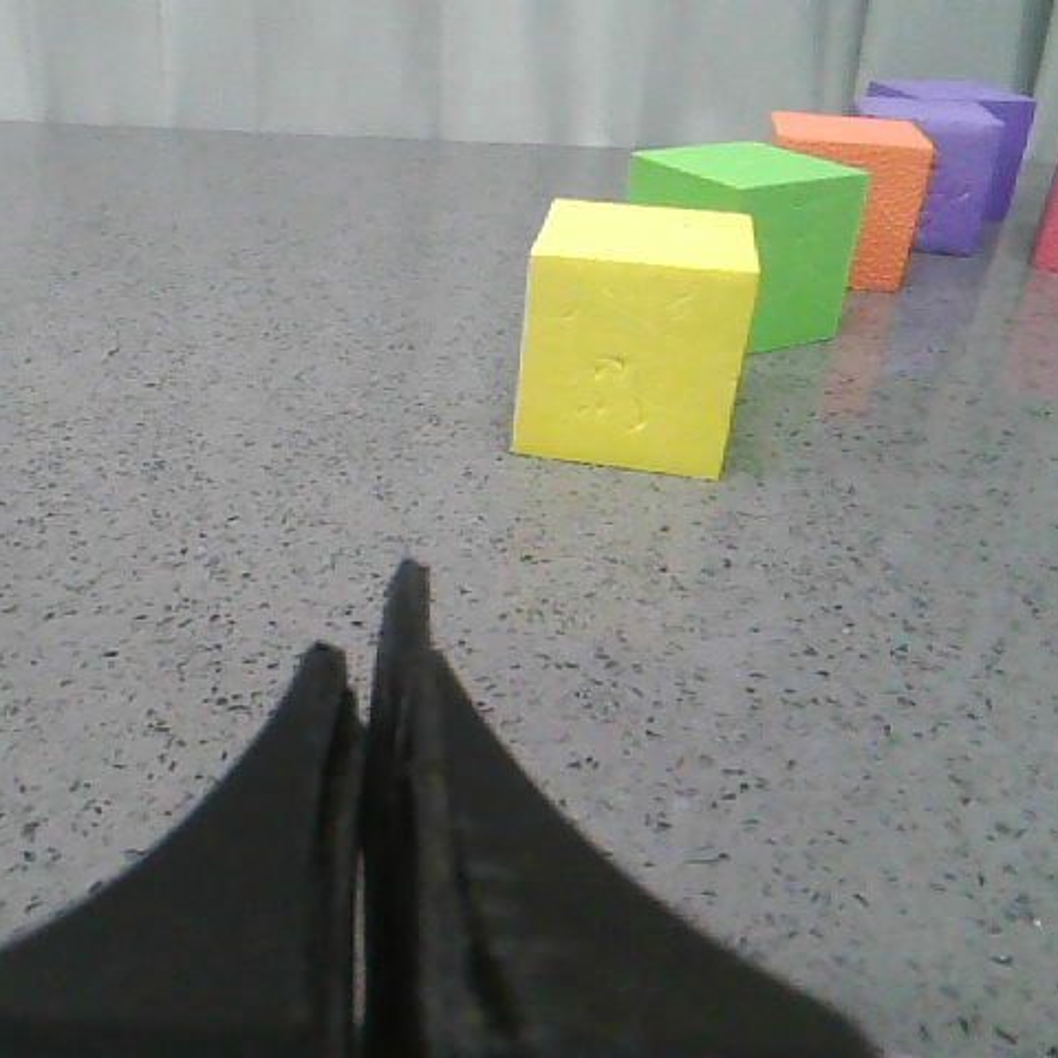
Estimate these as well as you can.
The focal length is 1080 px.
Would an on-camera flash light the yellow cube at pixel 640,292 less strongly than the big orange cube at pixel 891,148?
no

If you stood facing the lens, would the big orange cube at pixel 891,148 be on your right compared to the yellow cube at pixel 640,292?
no

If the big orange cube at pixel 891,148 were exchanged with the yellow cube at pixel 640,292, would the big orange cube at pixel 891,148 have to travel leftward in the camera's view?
yes

